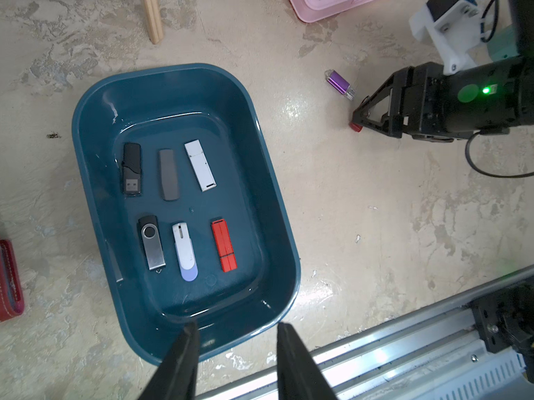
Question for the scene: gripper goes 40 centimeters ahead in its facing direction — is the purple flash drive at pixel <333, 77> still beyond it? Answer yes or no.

No.

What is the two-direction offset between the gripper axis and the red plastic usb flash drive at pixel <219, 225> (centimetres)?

2.5 centimeters left, then 5.5 centimeters down.

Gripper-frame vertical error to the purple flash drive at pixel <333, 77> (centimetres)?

8.8 centimeters up.

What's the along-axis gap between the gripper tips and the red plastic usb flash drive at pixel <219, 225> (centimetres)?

Approximately 16.7 centimeters.

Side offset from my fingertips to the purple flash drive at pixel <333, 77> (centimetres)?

13.3 centimeters right.

